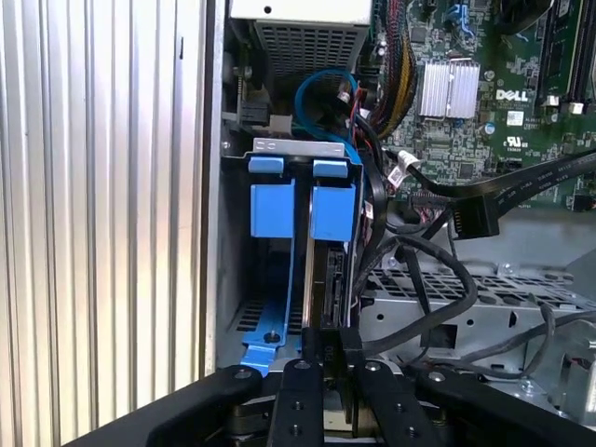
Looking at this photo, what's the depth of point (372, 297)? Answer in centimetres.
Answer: 25 cm
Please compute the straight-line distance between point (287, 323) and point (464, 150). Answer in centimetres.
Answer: 21 cm
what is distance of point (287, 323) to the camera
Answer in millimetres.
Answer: 228 mm
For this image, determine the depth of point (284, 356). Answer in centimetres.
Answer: 21 cm
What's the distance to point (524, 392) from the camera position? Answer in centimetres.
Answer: 22 cm
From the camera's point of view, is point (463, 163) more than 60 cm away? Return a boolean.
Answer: false
